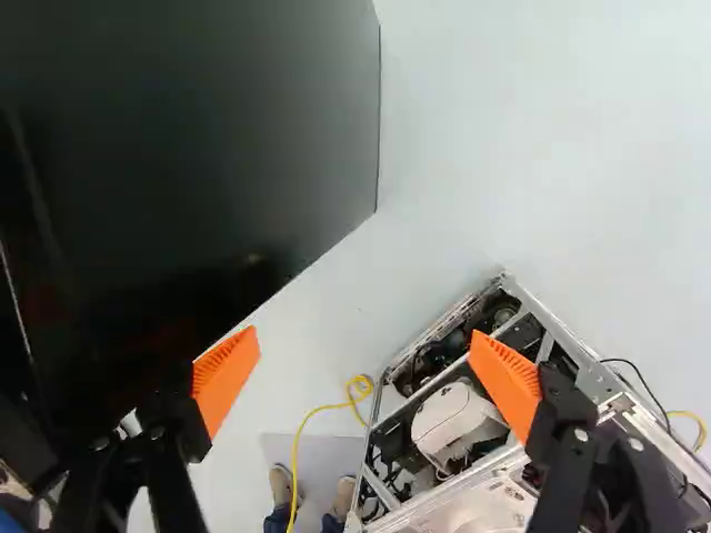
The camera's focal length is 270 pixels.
[INFO] camera proximity point (424,436) vs point (263,495): point (424,436)
[INFO] point (286,441) distance from viewpoint: 122.4cm
[INFO] Distance (point (286,441), point (424,436)): 97.4cm
[INFO] straight-line distance point (263,495) to point (387,299): 133.3cm
[INFO] farthest of point (486,315) and point (523,323): point (486,315)
[INFO] 3D distance between point (523,298) and point (486,315): 19.9cm
[INFO] extra camera distance point (387,299) compared to point (523,298): 31.8cm
